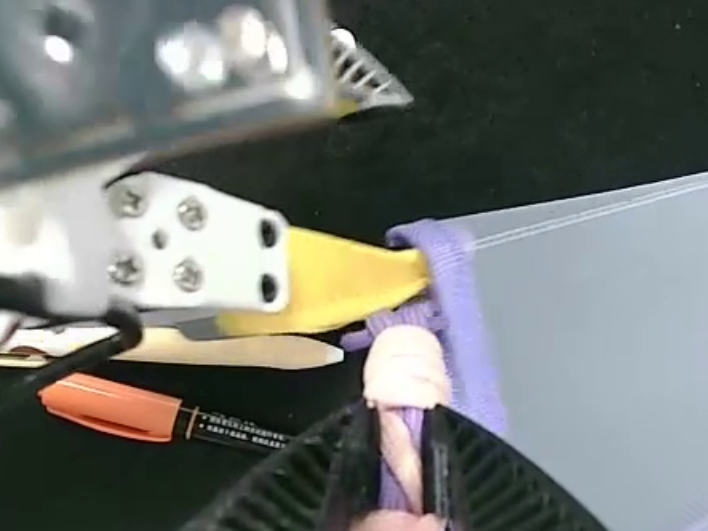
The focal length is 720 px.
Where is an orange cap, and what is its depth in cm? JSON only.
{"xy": [103, 405], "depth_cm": 22.0}
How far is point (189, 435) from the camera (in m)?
0.231
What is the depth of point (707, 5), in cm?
27.9
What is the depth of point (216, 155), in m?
0.239
